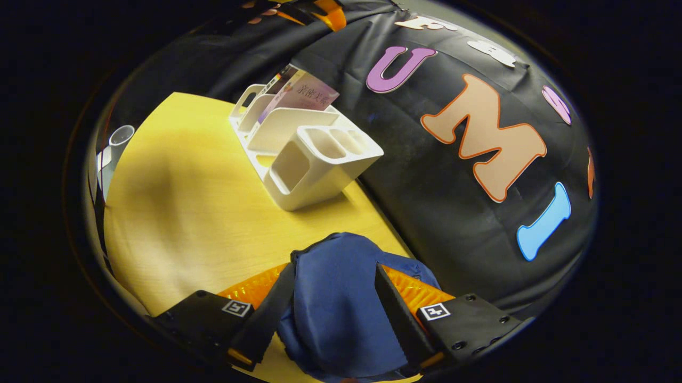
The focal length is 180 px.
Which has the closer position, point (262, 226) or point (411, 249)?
point (262, 226)

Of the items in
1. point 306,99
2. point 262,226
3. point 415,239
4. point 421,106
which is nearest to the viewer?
point 262,226

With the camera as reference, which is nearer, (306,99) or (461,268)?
(306,99)

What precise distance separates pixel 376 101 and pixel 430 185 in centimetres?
37.8

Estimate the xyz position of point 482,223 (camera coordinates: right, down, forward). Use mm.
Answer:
(436, 97, 390)

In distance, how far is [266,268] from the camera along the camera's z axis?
0.203 m

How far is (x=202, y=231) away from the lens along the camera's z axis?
17.0 centimetres

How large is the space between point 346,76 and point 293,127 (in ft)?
1.571

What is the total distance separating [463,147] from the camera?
1.279 ft

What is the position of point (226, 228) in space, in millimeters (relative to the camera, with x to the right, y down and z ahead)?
(-164, 52, 201)

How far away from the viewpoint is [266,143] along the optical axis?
0.349m

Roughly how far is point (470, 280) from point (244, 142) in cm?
84.8

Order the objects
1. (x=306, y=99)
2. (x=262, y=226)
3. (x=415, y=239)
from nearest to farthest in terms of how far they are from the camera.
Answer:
(x=262, y=226), (x=306, y=99), (x=415, y=239)

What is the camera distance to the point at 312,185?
280 millimetres

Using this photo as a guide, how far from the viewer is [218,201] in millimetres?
217

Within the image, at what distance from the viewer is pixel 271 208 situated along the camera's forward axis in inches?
11.46

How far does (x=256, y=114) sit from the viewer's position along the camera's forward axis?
0.331m

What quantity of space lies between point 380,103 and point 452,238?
0.575m

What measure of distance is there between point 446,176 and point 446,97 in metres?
0.286

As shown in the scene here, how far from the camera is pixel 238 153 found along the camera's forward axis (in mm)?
314

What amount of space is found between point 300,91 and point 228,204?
305mm

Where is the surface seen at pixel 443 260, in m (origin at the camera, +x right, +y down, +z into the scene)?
(0.360, 0.258, 0.489)
